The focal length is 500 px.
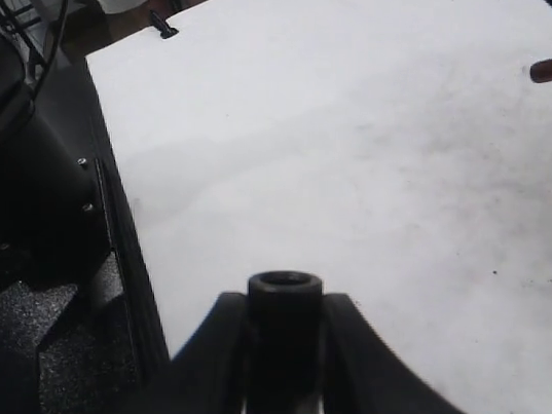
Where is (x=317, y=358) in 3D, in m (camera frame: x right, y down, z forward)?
(0.009, 0.033, 0.110)

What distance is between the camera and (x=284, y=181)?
1.305 feet

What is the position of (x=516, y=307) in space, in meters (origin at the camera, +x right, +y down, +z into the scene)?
(0.131, 0.055, 0.273)

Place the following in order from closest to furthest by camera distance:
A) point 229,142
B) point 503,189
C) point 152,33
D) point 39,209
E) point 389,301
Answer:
point 389,301
point 503,189
point 39,209
point 229,142
point 152,33

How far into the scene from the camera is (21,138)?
373 millimetres

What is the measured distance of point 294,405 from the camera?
0.108 meters

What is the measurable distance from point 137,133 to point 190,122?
0.194ft

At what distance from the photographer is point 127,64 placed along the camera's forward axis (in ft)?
2.075

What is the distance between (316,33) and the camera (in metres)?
0.551

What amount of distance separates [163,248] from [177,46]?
1.106ft

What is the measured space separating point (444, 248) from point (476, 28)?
0.868ft

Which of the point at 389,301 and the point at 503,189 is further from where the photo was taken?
the point at 503,189

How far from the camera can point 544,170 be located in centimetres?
33.1

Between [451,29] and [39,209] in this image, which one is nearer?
[39,209]

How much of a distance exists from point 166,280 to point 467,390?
0.209 m

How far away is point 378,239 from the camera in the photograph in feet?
1.087

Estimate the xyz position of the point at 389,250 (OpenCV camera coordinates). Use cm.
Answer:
(7.3, 2.8, 32.3)

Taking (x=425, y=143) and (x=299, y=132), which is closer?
(x=425, y=143)

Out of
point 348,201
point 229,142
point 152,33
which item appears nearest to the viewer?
point 348,201

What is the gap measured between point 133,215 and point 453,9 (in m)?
0.373

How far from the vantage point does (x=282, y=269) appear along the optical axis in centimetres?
34.0

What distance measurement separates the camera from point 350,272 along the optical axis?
321mm

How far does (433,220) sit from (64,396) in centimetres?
25.4
